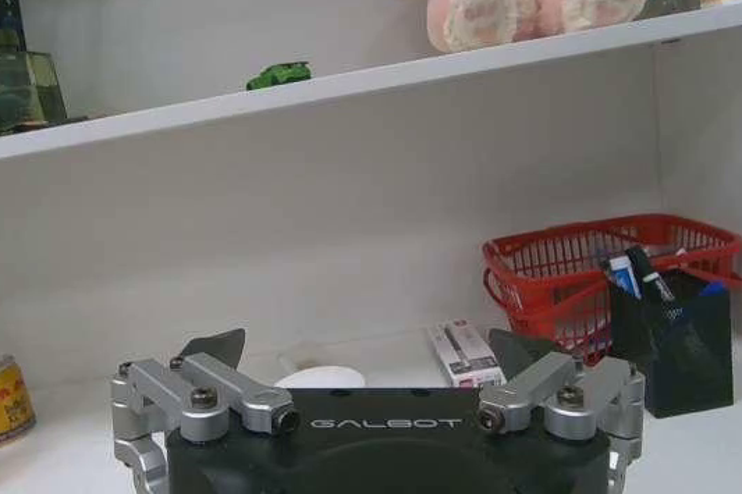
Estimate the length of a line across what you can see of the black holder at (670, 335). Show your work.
True size: about 13.1 cm
Edge pixels: (669, 273), (673, 415)
Apparent size = sqrt((673 - 669)^2 + (415 - 273)^2) = 142 px
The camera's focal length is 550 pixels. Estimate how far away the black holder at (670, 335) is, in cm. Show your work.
Depth = focal length * true size / apparent size = 550 * 13.1 / 142 = 50.7 cm
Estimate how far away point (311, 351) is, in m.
0.742
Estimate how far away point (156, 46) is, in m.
0.688
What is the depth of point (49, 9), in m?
0.681
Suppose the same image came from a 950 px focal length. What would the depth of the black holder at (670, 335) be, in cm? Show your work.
Depth = focal length * true size / apparent size = 950 * 13.1 / 142 = 87.6 cm
